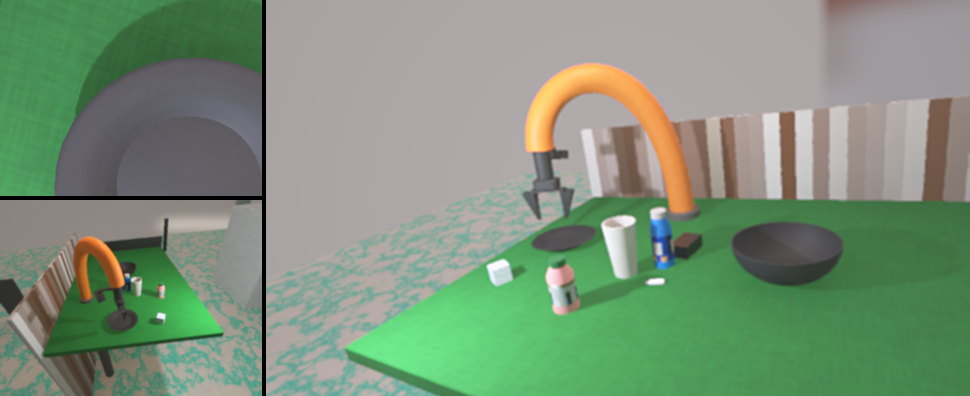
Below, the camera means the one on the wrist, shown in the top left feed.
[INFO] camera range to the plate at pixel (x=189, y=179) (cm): 19.9
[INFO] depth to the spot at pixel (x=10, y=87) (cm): 20.7
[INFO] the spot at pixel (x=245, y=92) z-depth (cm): 17.8
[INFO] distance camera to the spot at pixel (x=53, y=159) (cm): 21.1
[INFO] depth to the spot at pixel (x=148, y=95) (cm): 18.6
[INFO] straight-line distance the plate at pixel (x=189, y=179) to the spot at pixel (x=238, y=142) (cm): 3.8
